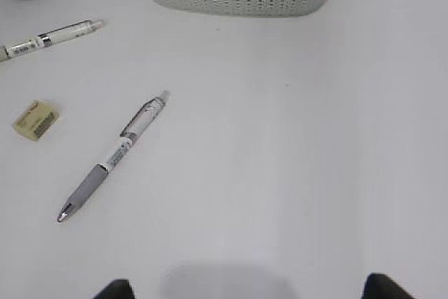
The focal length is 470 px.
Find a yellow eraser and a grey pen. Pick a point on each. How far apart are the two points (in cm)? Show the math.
Yellow eraser: at (39, 116), depth ≈ 40.3 cm
Grey pen: at (150, 110), depth ≈ 41.0 cm
Offset across the image ≈ 9.3 cm
Depth offset = 41.0 − 40.3 = 0.7 cm
Straight-line distance = √(offset across the image² + depth offset²) = √(9.3² + 0.7²) = 9.3 cm
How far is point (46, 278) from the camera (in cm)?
34.7
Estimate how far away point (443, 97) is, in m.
0.423
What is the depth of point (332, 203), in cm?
37.3
